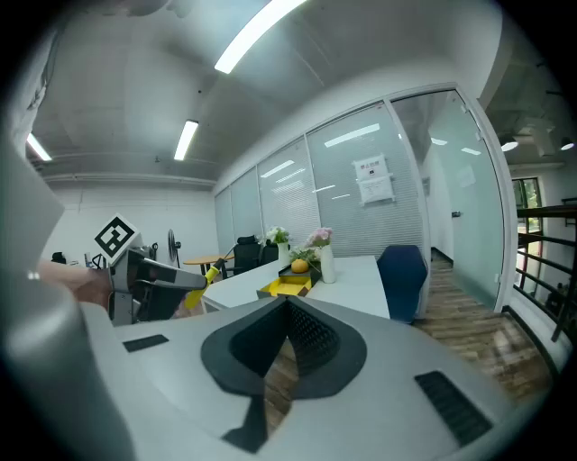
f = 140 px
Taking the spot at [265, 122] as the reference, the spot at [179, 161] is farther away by 79 centimeters.
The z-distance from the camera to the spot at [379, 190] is 120 centimeters.
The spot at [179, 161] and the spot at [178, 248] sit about 253 centimeters from each other.
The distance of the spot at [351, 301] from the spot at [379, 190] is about 120 centimeters.
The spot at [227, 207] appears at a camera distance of 337 centimeters.
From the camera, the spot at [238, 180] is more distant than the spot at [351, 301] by 250 centimeters.
